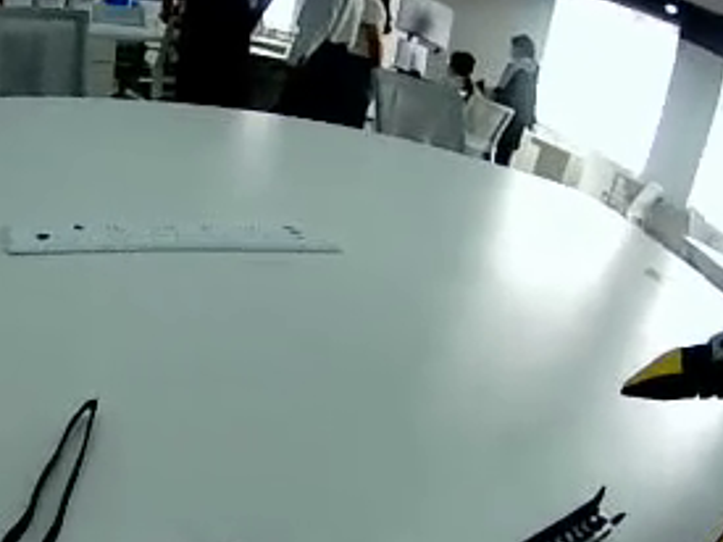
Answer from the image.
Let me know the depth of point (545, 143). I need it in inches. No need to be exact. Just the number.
172

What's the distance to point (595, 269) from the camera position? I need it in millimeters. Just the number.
744

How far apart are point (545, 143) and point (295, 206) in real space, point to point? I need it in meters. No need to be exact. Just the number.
4.29

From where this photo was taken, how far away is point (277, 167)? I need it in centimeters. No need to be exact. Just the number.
66

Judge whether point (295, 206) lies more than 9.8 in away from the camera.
Yep.

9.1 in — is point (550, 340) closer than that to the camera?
Nope.

